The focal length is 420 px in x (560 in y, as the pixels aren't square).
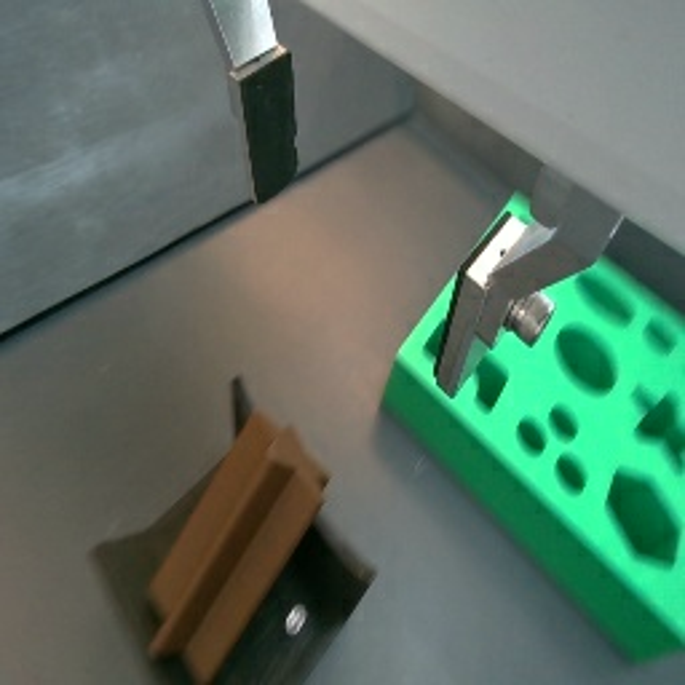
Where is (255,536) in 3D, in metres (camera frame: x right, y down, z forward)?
(-0.041, 0.076, 0.216)

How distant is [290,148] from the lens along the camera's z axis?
159mm

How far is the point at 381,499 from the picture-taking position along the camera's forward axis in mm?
318

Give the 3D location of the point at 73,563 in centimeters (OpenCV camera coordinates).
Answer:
(-16.6, 10.6, 26.3)

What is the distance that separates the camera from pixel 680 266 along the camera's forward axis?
0.433m

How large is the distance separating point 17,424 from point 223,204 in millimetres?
225

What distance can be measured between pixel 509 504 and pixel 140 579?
25.2 cm

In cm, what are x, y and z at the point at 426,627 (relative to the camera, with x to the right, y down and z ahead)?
(6.2, 14.5, 28.0)

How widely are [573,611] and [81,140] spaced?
18.77 inches

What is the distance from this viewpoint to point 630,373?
13.86 inches

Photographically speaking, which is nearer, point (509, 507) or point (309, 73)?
point (509, 507)

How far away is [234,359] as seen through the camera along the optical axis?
13.89 inches

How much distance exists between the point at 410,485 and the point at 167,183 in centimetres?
29.8

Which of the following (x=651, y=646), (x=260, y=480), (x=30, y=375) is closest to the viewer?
(x=260, y=480)

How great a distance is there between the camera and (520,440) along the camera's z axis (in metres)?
0.327

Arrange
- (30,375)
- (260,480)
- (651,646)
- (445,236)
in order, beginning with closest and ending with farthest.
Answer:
(260,480), (651,646), (30,375), (445,236)

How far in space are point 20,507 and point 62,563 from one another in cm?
4.4

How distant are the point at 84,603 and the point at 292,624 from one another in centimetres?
12.9

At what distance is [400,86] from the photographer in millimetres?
568

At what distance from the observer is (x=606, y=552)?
0.892 feet

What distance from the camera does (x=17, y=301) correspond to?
32.4cm

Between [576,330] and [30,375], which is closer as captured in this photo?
[30,375]

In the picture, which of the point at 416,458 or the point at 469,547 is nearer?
the point at 469,547
